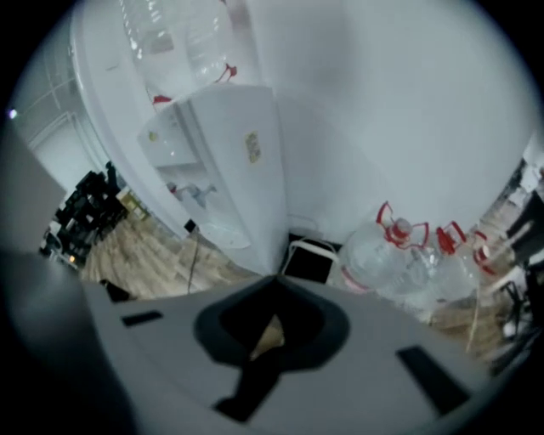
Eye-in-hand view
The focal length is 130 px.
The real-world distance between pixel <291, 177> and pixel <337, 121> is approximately 10.1 in.
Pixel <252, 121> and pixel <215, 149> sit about 4.7 in from each other.
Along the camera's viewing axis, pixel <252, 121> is 8.9 in out.
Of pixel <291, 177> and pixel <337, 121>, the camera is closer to pixel <337, 121>.
